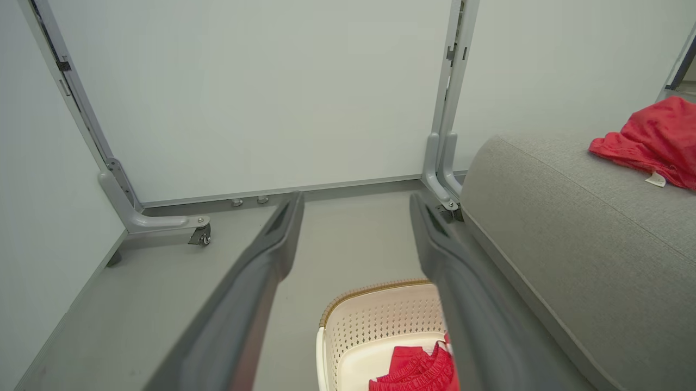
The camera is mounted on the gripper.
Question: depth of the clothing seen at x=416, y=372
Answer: 470 mm

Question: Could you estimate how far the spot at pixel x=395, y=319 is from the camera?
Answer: 522 mm

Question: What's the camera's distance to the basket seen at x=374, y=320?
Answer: 511 mm

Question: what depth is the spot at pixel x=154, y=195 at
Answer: 807 mm

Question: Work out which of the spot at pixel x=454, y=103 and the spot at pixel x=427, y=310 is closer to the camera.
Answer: the spot at pixel x=427, y=310

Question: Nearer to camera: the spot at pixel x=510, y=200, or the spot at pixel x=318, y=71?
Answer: the spot at pixel x=510, y=200

